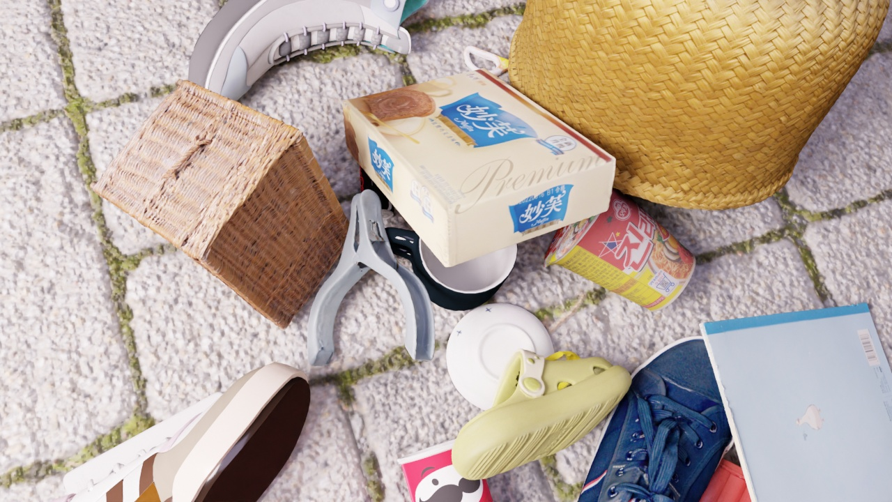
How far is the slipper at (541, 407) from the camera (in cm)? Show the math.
Edge pixels: (455, 468), (629, 374)
Real size parallel to the image plane: about 16.8 cm
Size in the image = sqrt((629 - 455)^2 + (468 - 374)^2) = 198 px
Focal length: about 640 px
Distance = focal length * real size / size in the image = 640 * 16.8 / 198 = 54.3 cm
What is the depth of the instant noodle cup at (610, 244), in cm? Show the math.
Edge pixels: (557, 230), (686, 285)
Real size parallel to the image plane: about 13.3 cm
Size in the image = sqrt((686 - 557)^2 + (285 - 230)^2) = 140 px
Distance = focal length * real size / size in the image = 640 * 13.3 / 140 = 60.8 cm
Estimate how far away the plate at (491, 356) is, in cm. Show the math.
Edge pixels: (455, 387), (536, 316)
Real size parallel to the image plane: about 10.0 cm
Size in the image = sqrt((536 - 455)^2 + (387 - 316)^2) = 108 px
Distance = focal length * real size / size in the image = 640 * 10.0 / 108 = 59.3 cm
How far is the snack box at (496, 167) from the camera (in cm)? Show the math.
Edge pixels: (344, 104), (608, 204)
Real size parallel to the image plane: about 24.4 cm
Size in the image = sqrt((608 - 344)^2 + (204 - 104)^2) = 282 px
Distance = focal length * real size / size in the image = 640 * 24.4 / 282 = 55.4 cm
